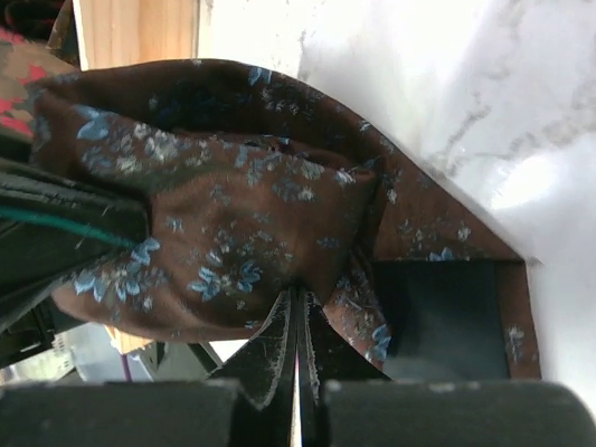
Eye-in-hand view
* **depth to pixel (530, 239):** 11 cm.
* **sensor-to-pixel (301, 180) distance:** 12 cm.
* **measured depth of pixel (528, 179):** 10 cm.
* **more distant of pixel (398, 257) / pixel (43, 178):** Pixel (398, 257).
* **depth of pixel (206, 291):** 13 cm.
* **distance camera to pixel (433, 132):** 12 cm.
